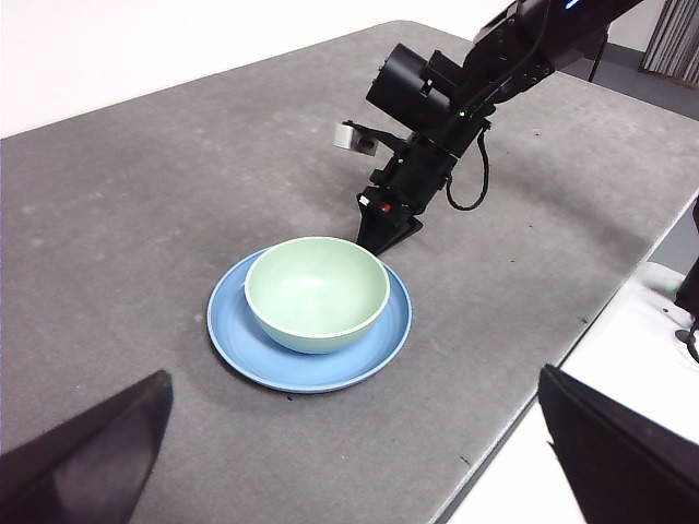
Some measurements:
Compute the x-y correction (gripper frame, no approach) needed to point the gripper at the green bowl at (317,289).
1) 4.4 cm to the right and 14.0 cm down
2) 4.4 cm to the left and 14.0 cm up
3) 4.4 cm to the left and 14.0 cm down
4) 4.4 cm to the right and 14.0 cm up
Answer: 3) 4.4 cm to the left and 14.0 cm down
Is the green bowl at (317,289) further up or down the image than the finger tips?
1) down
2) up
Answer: 2) up
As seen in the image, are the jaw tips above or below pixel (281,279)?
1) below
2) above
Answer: 1) below
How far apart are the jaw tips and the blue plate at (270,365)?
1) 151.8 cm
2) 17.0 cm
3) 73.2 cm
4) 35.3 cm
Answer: 4) 35.3 cm
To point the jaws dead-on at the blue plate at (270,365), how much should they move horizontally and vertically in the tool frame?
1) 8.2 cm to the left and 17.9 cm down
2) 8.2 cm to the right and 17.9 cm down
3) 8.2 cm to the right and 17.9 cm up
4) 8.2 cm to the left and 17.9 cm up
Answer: 1) 8.2 cm to the left and 17.9 cm down
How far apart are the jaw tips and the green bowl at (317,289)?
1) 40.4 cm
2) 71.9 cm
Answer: 1) 40.4 cm
